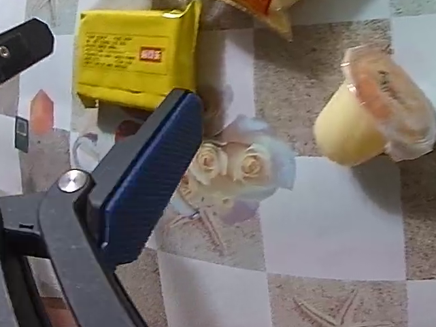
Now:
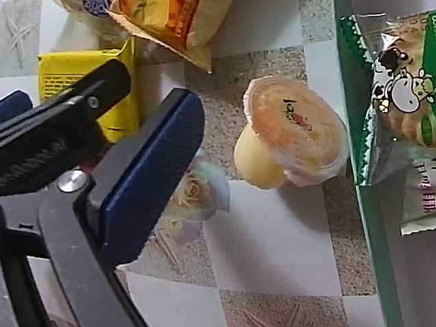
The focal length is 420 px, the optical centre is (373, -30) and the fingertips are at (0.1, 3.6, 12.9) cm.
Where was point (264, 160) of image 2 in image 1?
[358, 132]
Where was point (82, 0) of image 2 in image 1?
out of view
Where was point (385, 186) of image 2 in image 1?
out of view
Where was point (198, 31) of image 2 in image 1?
out of view
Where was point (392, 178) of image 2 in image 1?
out of view
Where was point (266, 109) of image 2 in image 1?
[366, 78]
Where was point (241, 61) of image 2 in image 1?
[320, 31]
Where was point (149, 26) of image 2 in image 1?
out of view
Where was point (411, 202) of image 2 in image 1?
out of view
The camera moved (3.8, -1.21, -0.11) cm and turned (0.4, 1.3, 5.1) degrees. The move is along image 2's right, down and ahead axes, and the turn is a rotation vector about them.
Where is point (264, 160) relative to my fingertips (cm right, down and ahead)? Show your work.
Same point in image 1: (358, 132)
Lens distortion: too large to triangulate
Estimated depth ≈ 14.4 cm
Right of the camera ≈ -4.1 cm
Down from the camera ≈ 7.2 cm
From the fingertips = (right, down, depth) - fingertips = (-4.1, 7.2, 14.4) - (0.1, 3.6, 12.9) = (-4.2, 3.6, 1.5) cm
Between the fingers? no
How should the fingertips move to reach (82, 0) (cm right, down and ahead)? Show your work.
Same point in image 1: out of view, so can't triangulate
Estimated depth ≈ 18.7 cm
Right of the camera ≈ -15.7 cm
Down from the camera ≈ 1.6 cm
From the fingertips = (right, down, depth) - fingertips = (-15.7, 1.6, 18.7) - (0.1, 3.6, 12.9) = (-15.8, -2.0, 5.8) cm
Between the fingers? no
